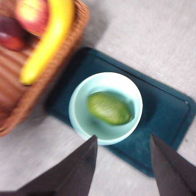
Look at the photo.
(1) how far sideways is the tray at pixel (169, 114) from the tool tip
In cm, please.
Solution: About 8.7 centimeters to the right.
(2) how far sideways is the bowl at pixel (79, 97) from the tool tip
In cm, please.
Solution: About 7.7 centimeters to the left.
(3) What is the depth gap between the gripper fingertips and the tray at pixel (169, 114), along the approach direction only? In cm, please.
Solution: 20.9 centimeters or so.
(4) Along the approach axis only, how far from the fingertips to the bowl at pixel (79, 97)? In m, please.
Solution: About 0.201 meters.
